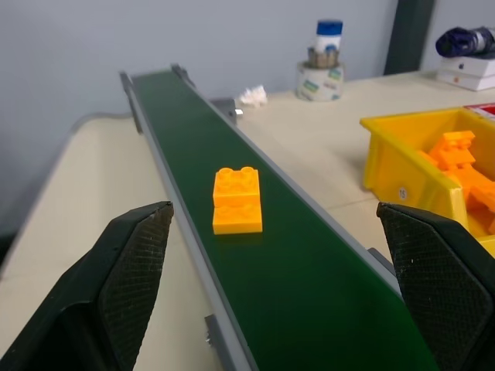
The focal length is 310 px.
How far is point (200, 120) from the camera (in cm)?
35.3
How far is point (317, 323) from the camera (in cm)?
13.1
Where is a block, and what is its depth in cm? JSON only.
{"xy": [237, 199], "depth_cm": 18.6}
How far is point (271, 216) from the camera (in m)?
0.20
